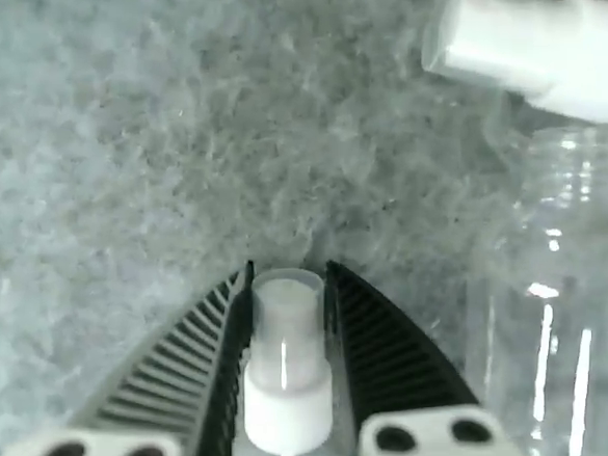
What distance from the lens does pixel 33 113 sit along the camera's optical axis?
0.112 m

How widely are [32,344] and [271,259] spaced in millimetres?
70

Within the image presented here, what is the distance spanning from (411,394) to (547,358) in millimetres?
64

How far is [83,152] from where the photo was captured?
0.375ft

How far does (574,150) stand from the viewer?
0.111 metres

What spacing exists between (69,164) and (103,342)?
4.8 centimetres

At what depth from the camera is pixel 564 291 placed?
0.122 metres

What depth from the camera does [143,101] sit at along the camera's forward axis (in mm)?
110

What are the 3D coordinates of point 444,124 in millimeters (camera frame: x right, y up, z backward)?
(33, 24, -110)

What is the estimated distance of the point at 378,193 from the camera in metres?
0.115

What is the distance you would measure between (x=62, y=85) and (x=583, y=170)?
125 mm

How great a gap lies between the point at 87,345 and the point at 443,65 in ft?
0.376

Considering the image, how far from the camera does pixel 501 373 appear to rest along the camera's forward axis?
13.0 cm

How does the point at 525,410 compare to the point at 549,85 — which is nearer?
the point at 549,85

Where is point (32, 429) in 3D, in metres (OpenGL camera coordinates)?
(-0.079, -0.059, -0.138)

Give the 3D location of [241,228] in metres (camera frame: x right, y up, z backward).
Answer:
(-0.016, 0.000, -0.118)

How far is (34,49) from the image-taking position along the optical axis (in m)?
0.108

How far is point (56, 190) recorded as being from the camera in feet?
0.384

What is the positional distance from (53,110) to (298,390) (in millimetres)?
90
